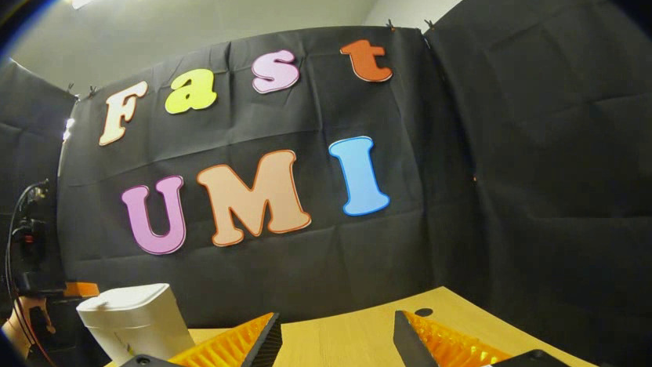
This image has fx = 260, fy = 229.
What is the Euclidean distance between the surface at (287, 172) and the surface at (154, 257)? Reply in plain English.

Between the surface at (287, 172) and the surface at (154, 257), the distance is 62.4 centimetres.

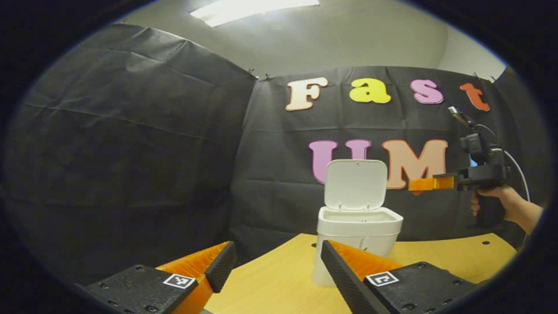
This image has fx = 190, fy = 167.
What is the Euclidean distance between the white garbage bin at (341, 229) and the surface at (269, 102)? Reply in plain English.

Between the white garbage bin at (341, 229) and the surface at (269, 102), the distance is 102.4 centimetres.

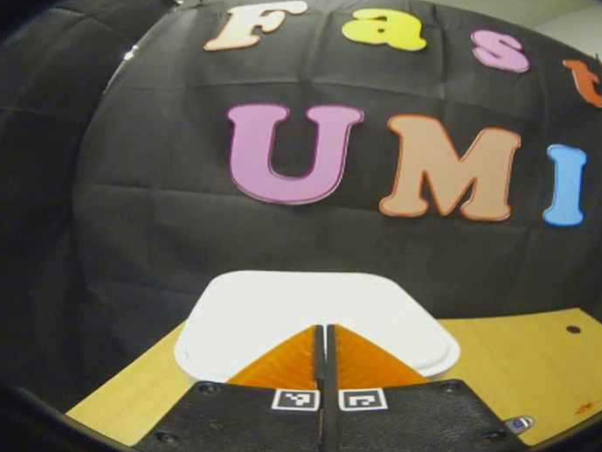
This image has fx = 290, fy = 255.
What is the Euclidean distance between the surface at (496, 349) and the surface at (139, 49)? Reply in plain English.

Between the surface at (496, 349) and the surface at (139, 49), the distance is 144.0 centimetres.

